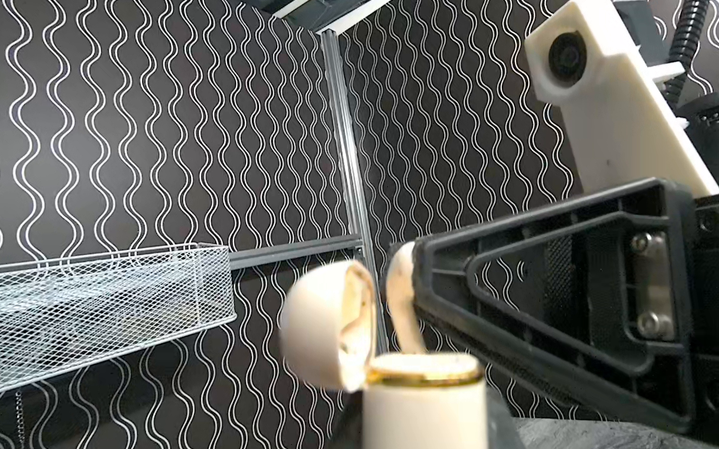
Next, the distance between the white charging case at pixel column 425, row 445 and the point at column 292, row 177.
93.0 centimetres.
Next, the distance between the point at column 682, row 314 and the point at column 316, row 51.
111.4 centimetres.
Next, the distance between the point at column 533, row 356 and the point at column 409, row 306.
3.4 centimetres.
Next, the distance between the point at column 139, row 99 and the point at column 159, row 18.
16.5 centimetres.
